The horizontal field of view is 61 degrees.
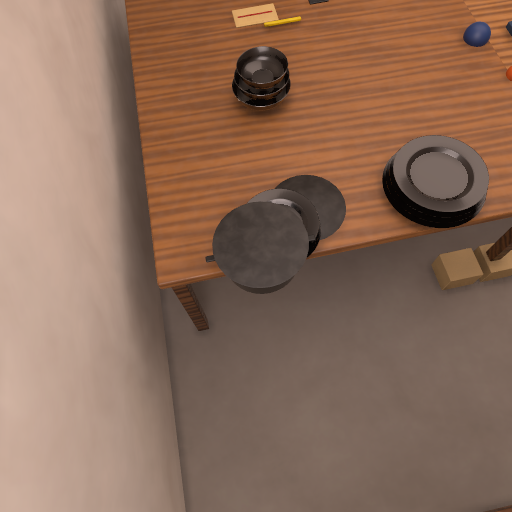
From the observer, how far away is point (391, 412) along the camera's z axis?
210.4cm

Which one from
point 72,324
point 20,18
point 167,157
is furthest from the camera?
point 167,157

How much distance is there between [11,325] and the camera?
2.765 feet

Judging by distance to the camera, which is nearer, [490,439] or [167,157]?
[167,157]

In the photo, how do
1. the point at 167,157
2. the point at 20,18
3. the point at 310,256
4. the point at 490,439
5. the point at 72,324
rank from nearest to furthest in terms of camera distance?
the point at 72,324 < the point at 20,18 < the point at 310,256 < the point at 167,157 < the point at 490,439

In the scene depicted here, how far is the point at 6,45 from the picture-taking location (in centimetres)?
108.1

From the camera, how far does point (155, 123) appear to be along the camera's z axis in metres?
1.926

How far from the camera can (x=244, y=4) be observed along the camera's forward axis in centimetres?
224.0

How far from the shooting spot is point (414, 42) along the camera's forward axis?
2.070m

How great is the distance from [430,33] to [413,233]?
111.5cm

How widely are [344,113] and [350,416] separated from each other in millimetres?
1429

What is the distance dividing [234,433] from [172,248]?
1.016 m

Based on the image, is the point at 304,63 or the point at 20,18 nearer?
the point at 20,18

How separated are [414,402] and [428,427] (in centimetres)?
12.4

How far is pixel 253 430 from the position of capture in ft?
6.880

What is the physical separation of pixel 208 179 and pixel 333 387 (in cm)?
120.2

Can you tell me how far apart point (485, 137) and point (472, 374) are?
45.43 inches

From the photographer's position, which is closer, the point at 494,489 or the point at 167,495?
the point at 167,495

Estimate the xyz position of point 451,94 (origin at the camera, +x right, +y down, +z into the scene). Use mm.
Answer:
(872, -721, 1923)

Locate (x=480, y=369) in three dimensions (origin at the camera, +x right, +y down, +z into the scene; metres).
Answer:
(1.131, 0.572, 2.171)

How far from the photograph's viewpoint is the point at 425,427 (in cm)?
207.0

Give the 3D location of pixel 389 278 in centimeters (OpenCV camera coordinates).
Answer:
(74.3, 12.5, 239.7)

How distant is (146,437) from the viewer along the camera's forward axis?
5.220 feet
